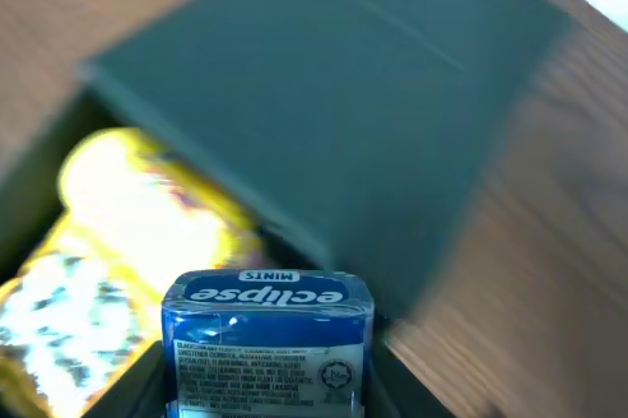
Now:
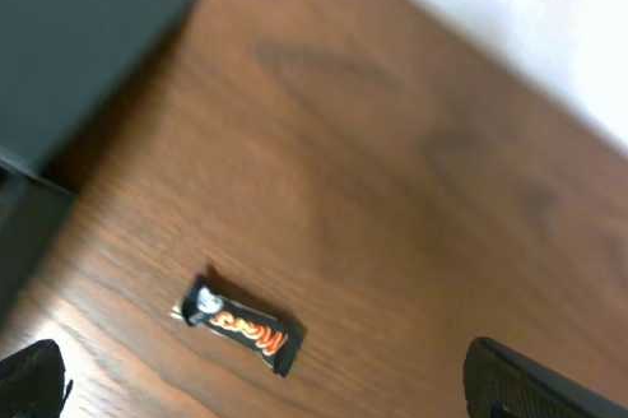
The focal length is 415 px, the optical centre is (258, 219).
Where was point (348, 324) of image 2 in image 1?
out of view
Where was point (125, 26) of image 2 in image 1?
[459, 151]
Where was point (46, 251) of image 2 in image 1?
hidden
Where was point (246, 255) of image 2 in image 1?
[533, 397]
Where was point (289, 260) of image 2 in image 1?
[581, 412]
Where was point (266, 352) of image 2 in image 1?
out of view
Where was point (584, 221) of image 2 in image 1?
out of view
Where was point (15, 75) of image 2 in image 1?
[384, 207]
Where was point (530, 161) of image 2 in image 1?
out of view
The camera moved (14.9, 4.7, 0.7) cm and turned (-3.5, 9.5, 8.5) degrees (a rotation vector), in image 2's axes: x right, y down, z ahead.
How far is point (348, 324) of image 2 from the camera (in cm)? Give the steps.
Same point in image 1: out of view, so can't triangulate
Depth ≈ 28.8 cm
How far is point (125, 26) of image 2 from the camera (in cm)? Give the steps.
Same point in image 1: (459, 151)
Lens distortion: small
Without the rotation = (459, 151) rotated by (3.5, -9.5, -8.5) degrees = (369, 107)
Disparity in x = 369 - 125 = 244 px
Pixels from centre = 369 - 258 = 111 px
Depth = (focal length × move right - pixels from centre × move ahead) / disparity = (415 × 14.9 - 111 × 0.7) / 244 = (6183.5 - 77.7) / 244 = 6105.8 / 244 = 25.0 cm
